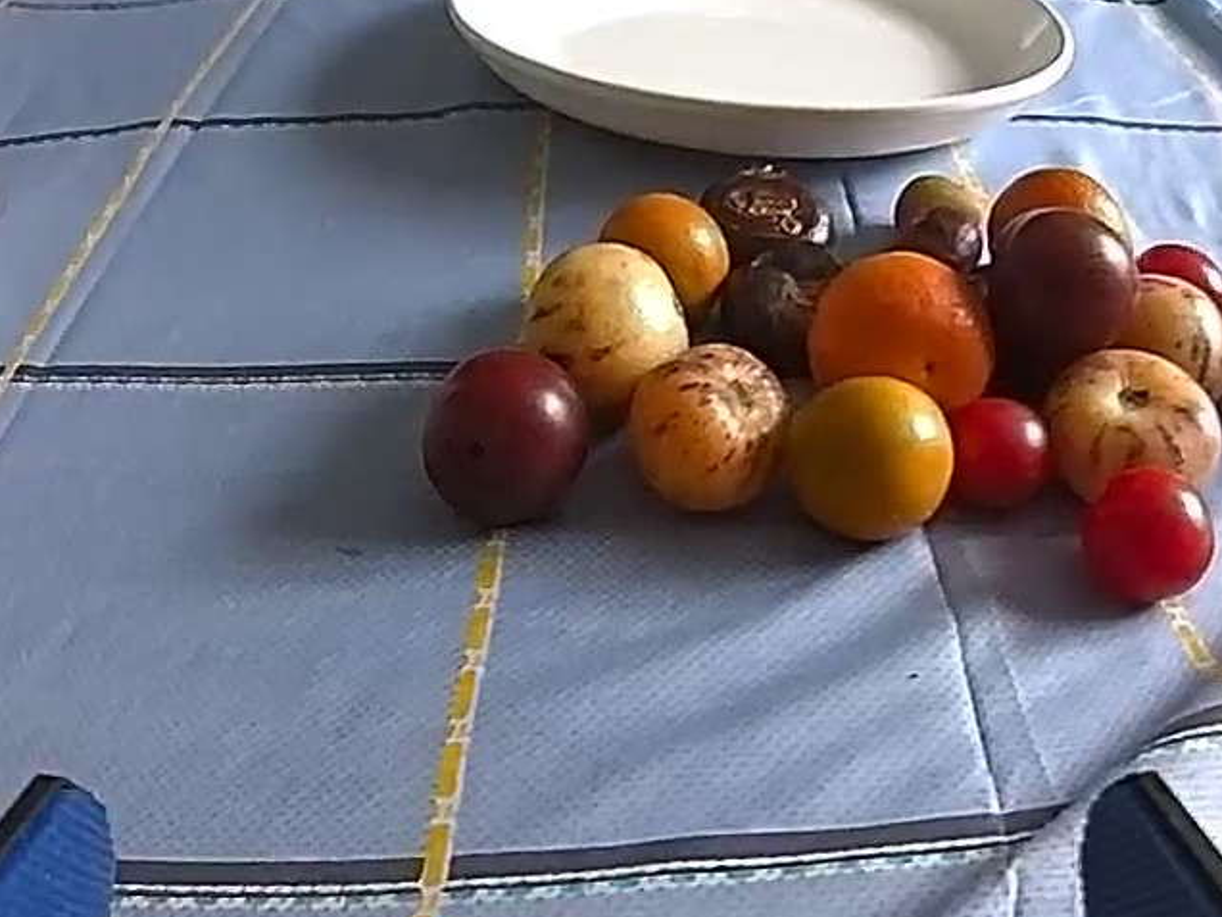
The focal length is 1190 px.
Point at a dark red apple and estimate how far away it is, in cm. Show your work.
Location: (500, 437)
Edge pixels: (462, 513), (549, 360)
Size in pixels = sqrt((549 - 462)**2 + (513 - 360)**2) = 176 px
Actual size ~ 4.0 cm
Depth = focal length * actual size / size in pixels = 1190 * 4.0 / 176 = 27.0 cm
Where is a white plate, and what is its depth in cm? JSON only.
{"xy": [683, 29], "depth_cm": 50.8}
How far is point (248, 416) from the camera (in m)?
0.314
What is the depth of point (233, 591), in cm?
26.2
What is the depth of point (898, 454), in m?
0.256
